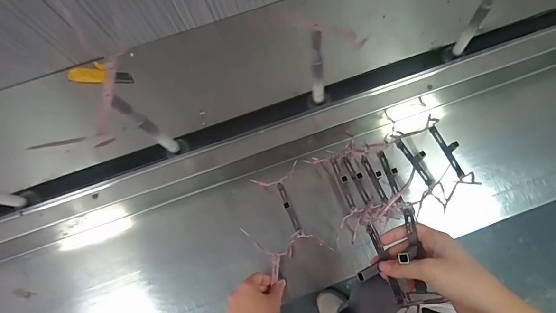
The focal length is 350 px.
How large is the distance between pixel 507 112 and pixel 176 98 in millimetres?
808

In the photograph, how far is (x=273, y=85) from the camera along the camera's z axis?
2.806ft

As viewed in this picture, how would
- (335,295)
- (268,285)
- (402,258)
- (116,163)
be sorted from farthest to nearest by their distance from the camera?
(335,295) → (116,163) → (268,285) → (402,258)

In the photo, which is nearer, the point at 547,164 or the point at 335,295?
the point at 547,164

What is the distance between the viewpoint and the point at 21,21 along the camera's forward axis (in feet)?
1.890

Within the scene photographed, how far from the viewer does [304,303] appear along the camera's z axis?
4.232ft

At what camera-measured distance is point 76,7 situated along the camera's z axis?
22.75 inches

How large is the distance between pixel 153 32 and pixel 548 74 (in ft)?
2.830

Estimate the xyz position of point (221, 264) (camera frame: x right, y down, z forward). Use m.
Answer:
(-0.102, 0.202, 0.660)

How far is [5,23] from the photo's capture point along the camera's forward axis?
1.894ft

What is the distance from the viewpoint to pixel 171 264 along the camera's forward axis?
66.8cm

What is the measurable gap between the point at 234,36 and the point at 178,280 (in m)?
0.511

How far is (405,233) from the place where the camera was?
1.271ft

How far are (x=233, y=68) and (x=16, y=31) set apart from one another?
37.5 cm

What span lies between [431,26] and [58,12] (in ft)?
2.041

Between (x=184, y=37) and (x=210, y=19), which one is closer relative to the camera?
(x=210, y=19)

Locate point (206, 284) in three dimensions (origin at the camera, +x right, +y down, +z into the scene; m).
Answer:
(-0.129, 0.235, 0.647)

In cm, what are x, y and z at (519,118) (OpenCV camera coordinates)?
(61.9, -9.7, 84.9)

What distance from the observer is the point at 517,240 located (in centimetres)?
125.7

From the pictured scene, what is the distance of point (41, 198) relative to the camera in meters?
0.639

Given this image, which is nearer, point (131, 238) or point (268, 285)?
point (268, 285)

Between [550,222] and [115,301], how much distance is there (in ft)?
4.863

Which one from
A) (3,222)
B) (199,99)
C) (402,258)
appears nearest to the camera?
(402,258)
